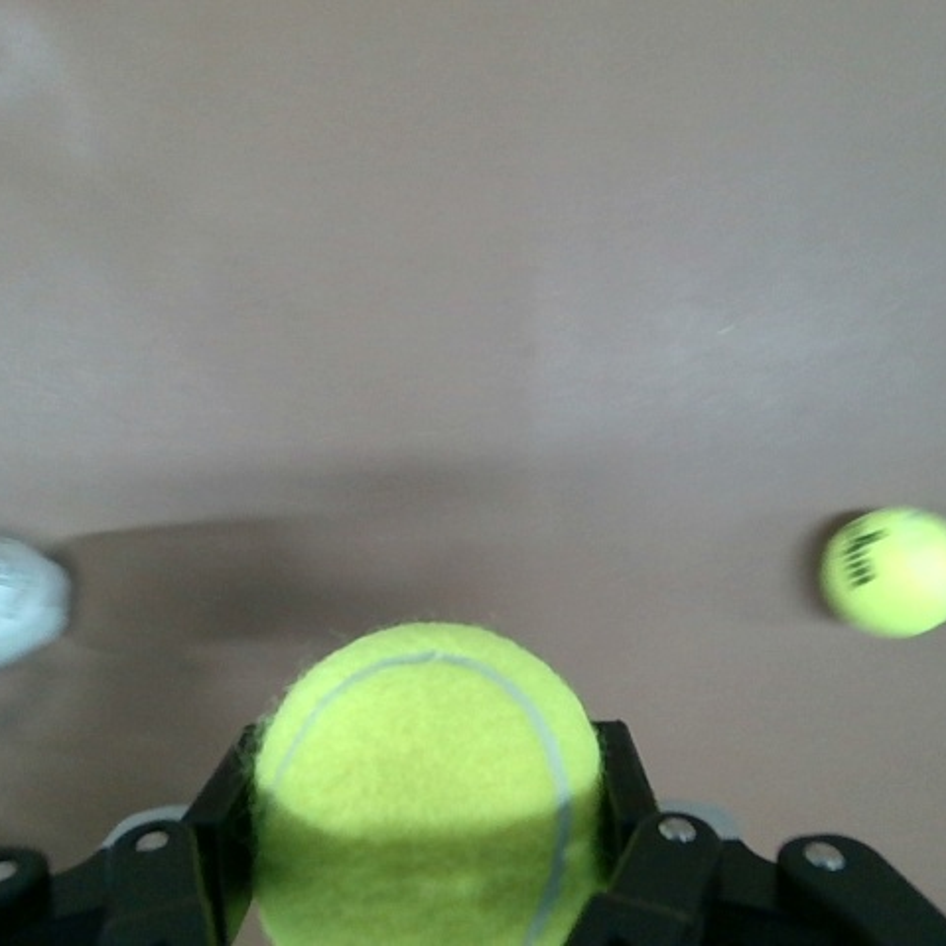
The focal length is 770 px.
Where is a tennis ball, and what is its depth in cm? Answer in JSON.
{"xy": [430, 769], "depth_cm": 11.2}
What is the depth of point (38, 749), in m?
0.499
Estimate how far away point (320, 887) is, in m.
0.111
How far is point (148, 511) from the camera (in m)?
0.479
